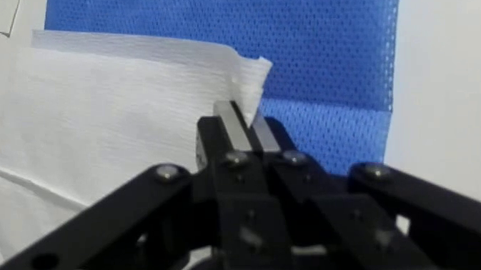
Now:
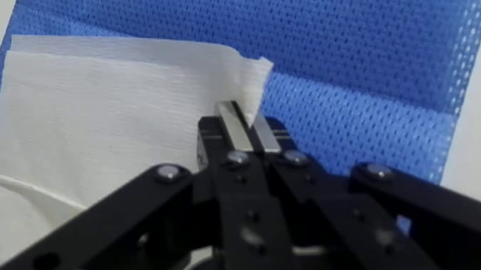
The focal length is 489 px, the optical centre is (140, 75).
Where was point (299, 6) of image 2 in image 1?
[256, 41]
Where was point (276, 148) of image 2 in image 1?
on the gripper
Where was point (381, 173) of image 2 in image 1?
on the gripper
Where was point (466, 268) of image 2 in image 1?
on the gripper
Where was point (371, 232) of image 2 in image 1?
on the gripper
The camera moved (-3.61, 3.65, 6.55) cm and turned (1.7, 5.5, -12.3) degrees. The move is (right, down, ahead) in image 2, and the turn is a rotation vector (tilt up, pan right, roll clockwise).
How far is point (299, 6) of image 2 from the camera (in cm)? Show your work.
In image 1: (256, 41)
Lens distortion: small
With the camera's turn undone = (256, 41) rotated by (-1.7, -5.5, 12.3) degrees = (211, 76)
Shift in x = 211 − 299 = -88 px
Pixels from centre = 211 − 140 = 71 px
Depth = (focal length × move right − pixels from centre × move ahead) / shift = (489 × (-3.61) − 71 × 6.55) / (-88) = (-1765.29 − 465.05) / (-88) = -2230.34 / (-88) = 25.3 cm
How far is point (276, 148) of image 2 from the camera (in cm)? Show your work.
In image 1: it moves with the camera, so can't triangulate
Depth ≈ 13.7 cm
